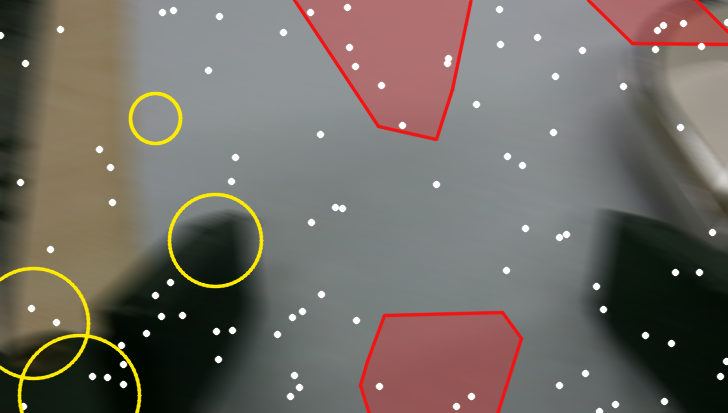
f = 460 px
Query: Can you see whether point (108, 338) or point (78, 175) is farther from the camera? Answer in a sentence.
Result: Ranking point (108, 338) and point (78, 175) by depth, the farther comes out as point (78, 175).
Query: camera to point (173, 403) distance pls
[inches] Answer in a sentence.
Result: In this image, the depth of point (173, 403) is roughly 2.5 inches.
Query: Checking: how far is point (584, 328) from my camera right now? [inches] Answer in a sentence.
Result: Point (584, 328) sits 3.9 inches from the camera.
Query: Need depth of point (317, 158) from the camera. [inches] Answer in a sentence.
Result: From the look of it, point (317, 158) is 4.9 inches from the camera.
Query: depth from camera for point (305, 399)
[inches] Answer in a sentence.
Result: The camera sees point (305, 399) at a depth of 3.7 inches.
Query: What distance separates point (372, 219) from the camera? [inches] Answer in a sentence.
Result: The z-distance from the camera to point (372, 219) is 4.5 inches.
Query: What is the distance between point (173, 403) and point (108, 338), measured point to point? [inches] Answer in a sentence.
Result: Point (173, 403) and point (108, 338) sit about 0.5 inches from each other.
